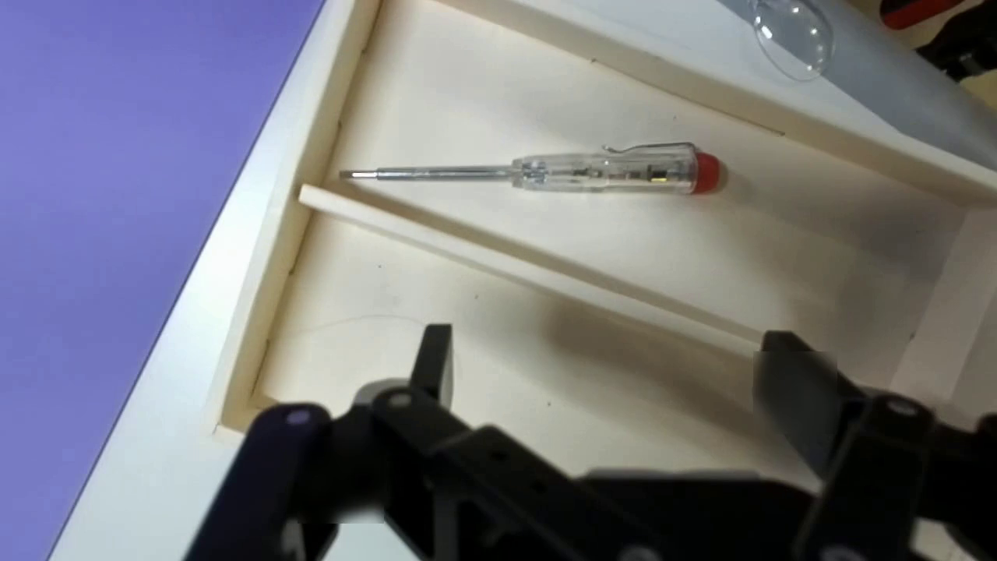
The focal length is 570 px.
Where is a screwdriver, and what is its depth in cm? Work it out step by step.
Position in the image: (607, 172)
Endpoints: (377, 168), (720, 168)
Span in pixels = 720 - 377 = 343 px
True span ≈ 13.0 cm
Depth = focal length × true span / span in pixels = 570 × 13.0 / 343 = 21.6 cm
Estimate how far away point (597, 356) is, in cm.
23.0
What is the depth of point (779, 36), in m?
0.222
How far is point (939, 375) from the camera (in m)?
0.224
